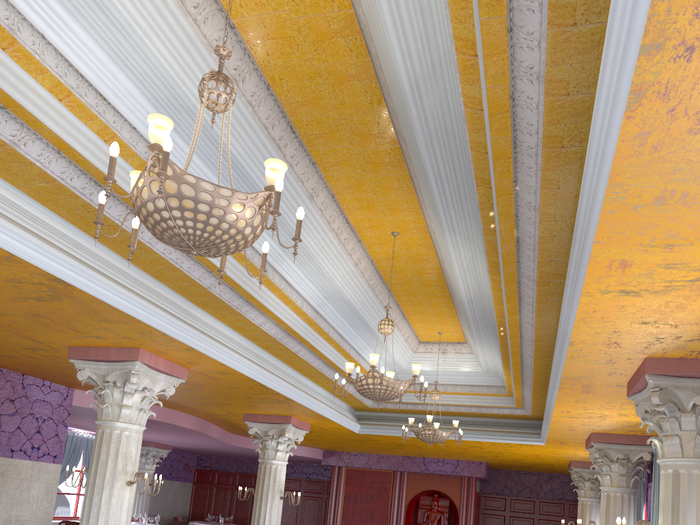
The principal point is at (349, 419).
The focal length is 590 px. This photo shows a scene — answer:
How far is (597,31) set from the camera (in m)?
2.55

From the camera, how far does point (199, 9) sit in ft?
12.8

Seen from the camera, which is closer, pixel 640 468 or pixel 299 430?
pixel 640 468

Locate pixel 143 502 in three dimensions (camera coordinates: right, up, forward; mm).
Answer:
(-6346, -2552, 18027)

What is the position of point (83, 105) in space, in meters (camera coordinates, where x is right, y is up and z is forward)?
(-1.79, 2.10, 3.92)

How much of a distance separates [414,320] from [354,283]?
2579 mm

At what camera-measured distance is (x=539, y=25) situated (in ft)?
8.43

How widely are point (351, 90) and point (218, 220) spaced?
260cm

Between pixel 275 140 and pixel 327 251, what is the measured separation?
1882mm

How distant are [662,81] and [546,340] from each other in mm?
5004

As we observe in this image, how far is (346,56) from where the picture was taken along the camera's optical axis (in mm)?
4357

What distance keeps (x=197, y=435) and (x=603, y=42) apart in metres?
12.7

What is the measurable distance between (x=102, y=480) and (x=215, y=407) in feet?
14.0

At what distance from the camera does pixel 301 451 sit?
58.0 ft

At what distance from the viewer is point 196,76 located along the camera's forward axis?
13.8 feet

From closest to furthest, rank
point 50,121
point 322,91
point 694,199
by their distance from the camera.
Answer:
1. point 694,199
2. point 50,121
3. point 322,91

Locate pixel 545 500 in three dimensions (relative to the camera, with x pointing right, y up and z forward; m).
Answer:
(6.13, -2.52, 18.37)

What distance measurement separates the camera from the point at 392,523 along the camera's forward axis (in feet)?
57.9

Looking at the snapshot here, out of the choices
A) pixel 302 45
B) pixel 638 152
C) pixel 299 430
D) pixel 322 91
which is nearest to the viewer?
pixel 638 152

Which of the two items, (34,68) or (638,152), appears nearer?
(638,152)

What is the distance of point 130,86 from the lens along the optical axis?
4.12 meters

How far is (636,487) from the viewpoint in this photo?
9.84 metres

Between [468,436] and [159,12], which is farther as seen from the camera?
[468,436]
